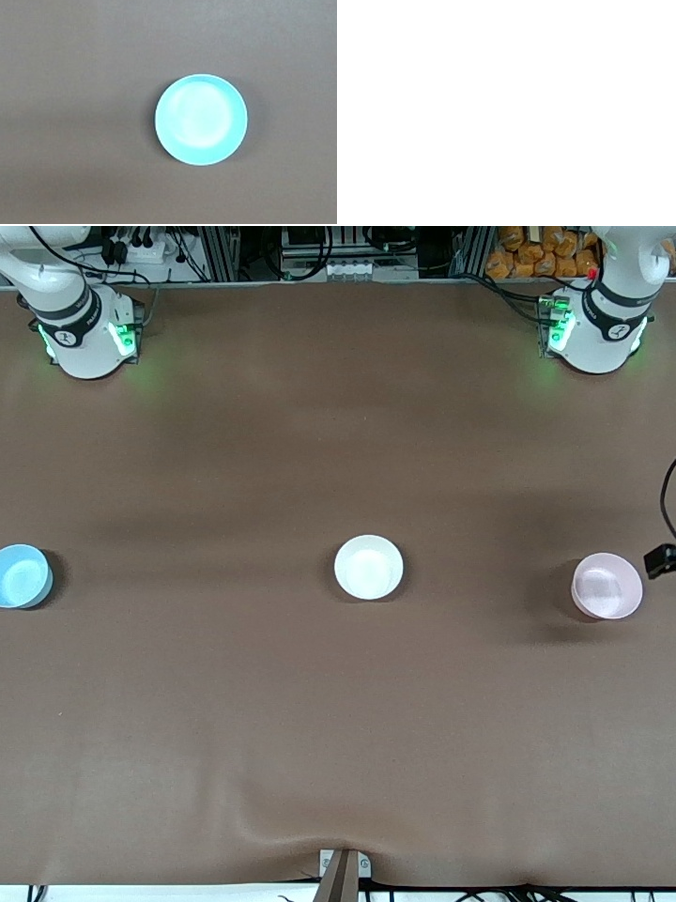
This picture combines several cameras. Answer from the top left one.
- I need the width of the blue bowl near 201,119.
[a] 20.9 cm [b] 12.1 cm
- [b]
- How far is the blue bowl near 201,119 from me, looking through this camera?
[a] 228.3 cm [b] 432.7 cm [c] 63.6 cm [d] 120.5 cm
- [c]
